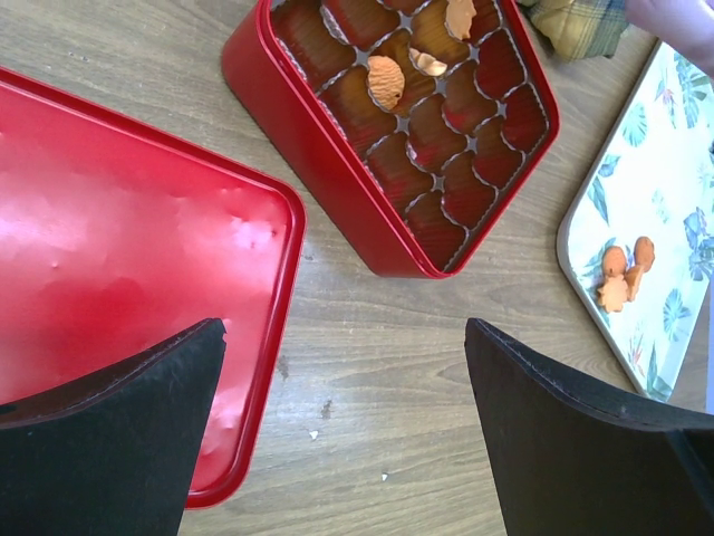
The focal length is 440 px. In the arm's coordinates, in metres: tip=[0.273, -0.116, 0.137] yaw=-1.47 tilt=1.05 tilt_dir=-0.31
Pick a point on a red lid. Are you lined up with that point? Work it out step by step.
Red lid: at (137, 235)
Where the gripper would land if lowered vertically: (228, 315)
Offset right in the picture ≈ -0.048 m
Offset up in the picture ≈ 0.043 m
Picture right, in the arm's axes = (cos(yaw), sin(yaw)) = (cos(-1.47), sin(-1.47)) = (0.101, -0.995)
Picture up, in the arm's axes = (-sin(yaw), cos(yaw)) = (0.995, 0.101)
Move = offset right × picture right + offset up × picture up = -0.048 × (0.101, -0.995) + 0.043 × (0.995, 0.101) = (0.038, 0.052) m
Goal = tip + move = (0.273, -0.116) + (0.038, 0.052) = (0.311, -0.064) m
Distance to move = √(0.038² + 0.052²) = 0.064 m
Lined up (within 0.02 m)? 0.064 ≥ 0.02, so no
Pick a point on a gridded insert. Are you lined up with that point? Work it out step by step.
Gridded insert: at (444, 155)
Where the gripper would land if lowered vertically: (228, 315)
Offset right in the picture ≈ 0.137 m
Offset up in the picture ≈ 0.107 m
Picture right, in the arm's axes = (cos(yaw), sin(yaw)) = (cos(-1.47), sin(-1.47)) = (0.101, -0.995)
Picture up, in the arm's axes = (-sin(yaw), cos(yaw)) = (0.995, 0.101)
Move = offset right × picture right + offset up × picture up = 0.137 × (0.101, -0.995) + 0.107 × (0.995, 0.101) = (0.120, -0.126) m
Goal = tip + move = (0.273, -0.116) + (0.120, -0.126) = (0.393, -0.242) m
Distance to move = √(0.120² + (-0.126)²) = 0.174 m
Lined up (within 0.02 m)? 0.174 ≥ 0.02, so no
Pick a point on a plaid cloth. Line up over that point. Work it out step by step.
Plaid cloth: at (584, 28)
Where the gripper would land if lowered vertically: (228, 315)
Offset right in the picture ≈ 0.304 m
Offset up in the picture ≈ 0.249 m
Picture right, in the arm's axes = (cos(yaw), sin(yaw)) = (cos(-1.47), sin(-1.47)) = (0.101, -0.995)
Picture up, in the arm's axes = (-sin(yaw), cos(yaw)) = (0.995, 0.101)
Move = offset right × picture right + offset up × picture up = 0.304 × (0.101, -0.995) + 0.249 × (0.995, 0.101) = (0.278, -0.277) m
Goal = tip + move = (0.273, -0.116) + (0.278, -0.277) = (0.551, -0.393) m
Distance to move = √(0.278² + (-0.277)²) = 0.392 m
Lined up already (within 0.02 m)? 0.392 ≥ 0.02, so no
